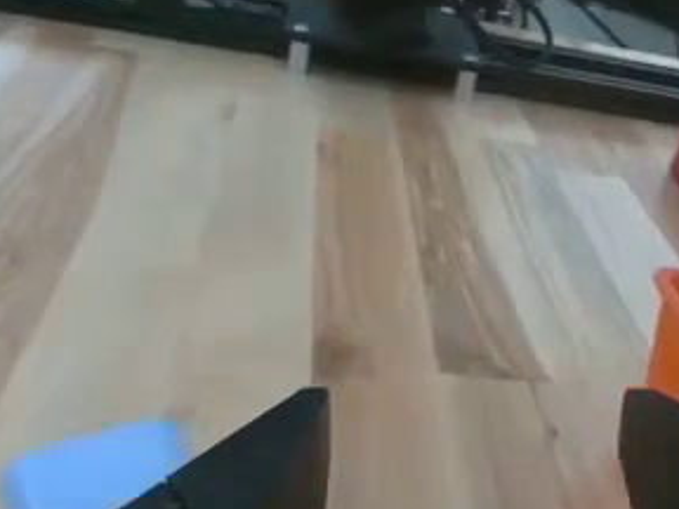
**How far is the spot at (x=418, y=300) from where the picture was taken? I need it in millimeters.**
293 millimeters.

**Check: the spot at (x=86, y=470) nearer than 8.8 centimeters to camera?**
No.

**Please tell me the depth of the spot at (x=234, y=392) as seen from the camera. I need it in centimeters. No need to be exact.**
24 centimeters.

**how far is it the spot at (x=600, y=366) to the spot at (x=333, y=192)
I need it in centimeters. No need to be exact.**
14 centimeters.

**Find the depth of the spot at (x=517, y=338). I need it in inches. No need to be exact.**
11 inches.

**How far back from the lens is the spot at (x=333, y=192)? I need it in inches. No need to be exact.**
14 inches.

